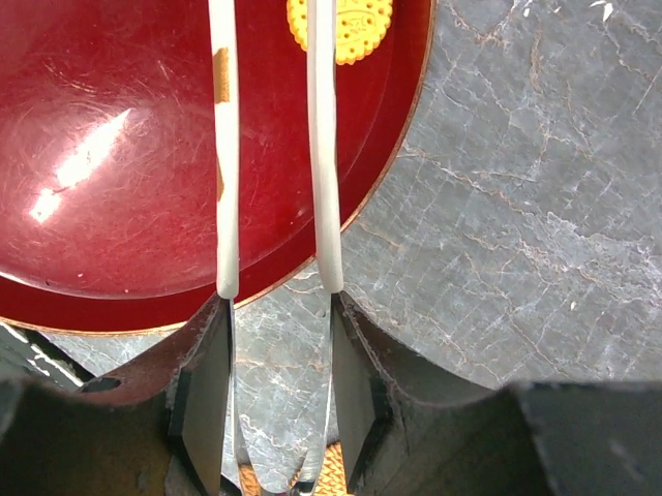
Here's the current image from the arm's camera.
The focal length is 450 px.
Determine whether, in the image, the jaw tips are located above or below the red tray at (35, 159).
The jaw tips appear below the red tray at (35, 159) in the image.

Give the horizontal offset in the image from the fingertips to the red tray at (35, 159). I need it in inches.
4.9 in left or so.

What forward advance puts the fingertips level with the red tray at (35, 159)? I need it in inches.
3.6 in forward.

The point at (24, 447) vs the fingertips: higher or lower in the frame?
The point at (24, 447) is lower in the frame.

